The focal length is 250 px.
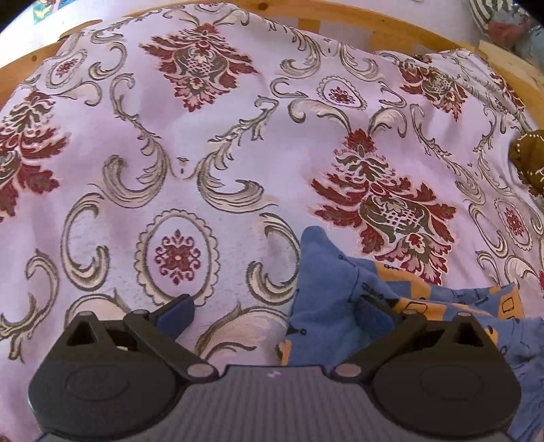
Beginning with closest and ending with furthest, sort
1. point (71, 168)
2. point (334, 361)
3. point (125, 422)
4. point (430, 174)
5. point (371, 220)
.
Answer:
point (125, 422) < point (334, 361) < point (71, 168) < point (371, 220) < point (430, 174)

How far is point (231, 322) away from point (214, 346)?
0.066 ft

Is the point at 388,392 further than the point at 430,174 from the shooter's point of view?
No

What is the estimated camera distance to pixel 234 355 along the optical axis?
0.453 ft

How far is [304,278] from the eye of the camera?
0.155 metres

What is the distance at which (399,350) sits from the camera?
0.218ft

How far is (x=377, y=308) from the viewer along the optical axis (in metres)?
0.109

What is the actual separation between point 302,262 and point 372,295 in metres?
0.050

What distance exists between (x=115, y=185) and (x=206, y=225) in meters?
0.086

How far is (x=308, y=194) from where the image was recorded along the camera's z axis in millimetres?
225

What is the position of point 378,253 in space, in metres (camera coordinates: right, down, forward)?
(0.084, 0.014, 0.193)

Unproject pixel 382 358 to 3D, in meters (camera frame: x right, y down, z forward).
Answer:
(0.031, 0.036, 0.062)

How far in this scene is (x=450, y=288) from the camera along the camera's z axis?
168 mm

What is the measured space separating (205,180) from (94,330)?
17.7cm

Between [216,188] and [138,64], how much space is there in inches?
7.98

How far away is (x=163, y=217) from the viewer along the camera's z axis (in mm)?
187

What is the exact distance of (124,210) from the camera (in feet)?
0.566

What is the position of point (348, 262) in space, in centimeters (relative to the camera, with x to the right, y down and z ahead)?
(4.5, 1.7, 14.9)

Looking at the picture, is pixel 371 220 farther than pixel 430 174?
No

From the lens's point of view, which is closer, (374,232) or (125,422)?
(125,422)

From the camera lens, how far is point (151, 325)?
0.079 meters

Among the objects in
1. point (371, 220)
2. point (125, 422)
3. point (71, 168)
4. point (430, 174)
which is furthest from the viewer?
point (430, 174)

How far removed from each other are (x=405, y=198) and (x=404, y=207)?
0.063 feet
